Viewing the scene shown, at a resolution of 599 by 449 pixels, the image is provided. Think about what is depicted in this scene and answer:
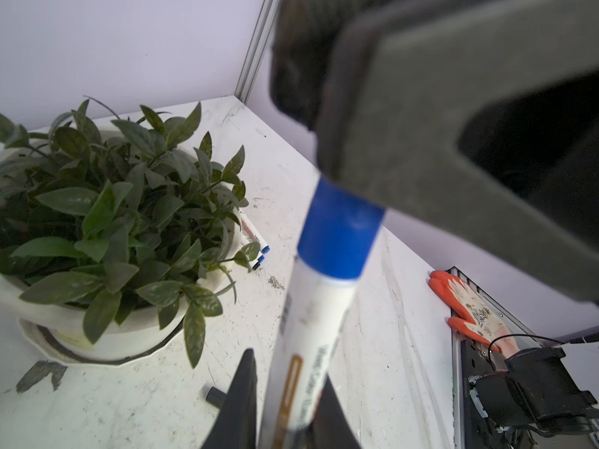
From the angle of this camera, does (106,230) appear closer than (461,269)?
Yes

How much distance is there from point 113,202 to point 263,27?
2.076ft

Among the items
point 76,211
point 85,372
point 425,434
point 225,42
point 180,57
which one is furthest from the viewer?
point 225,42

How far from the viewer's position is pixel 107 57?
14.02 inches

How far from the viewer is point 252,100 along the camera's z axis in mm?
683

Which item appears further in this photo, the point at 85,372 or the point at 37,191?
the point at 85,372

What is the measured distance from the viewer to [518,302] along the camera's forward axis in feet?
2.208

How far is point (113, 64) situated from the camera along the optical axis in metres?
0.368

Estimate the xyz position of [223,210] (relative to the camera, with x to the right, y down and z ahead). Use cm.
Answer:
(-5.8, -1.0, 18.7)

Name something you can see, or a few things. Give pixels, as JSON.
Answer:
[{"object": "held pen", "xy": [311, 323]}, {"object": "blue cap", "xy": [340, 233]}]

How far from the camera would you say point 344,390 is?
0.333 metres

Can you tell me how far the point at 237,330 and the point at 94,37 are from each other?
1.376 feet

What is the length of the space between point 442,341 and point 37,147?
1.948 feet

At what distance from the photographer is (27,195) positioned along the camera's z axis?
0.403 ft

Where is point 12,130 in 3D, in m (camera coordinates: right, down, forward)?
(-0.137, -0.042, 0.110)

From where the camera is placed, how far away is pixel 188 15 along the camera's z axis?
16.71 inches

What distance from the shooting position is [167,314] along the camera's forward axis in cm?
13.1

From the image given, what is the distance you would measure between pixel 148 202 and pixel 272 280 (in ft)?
0.821
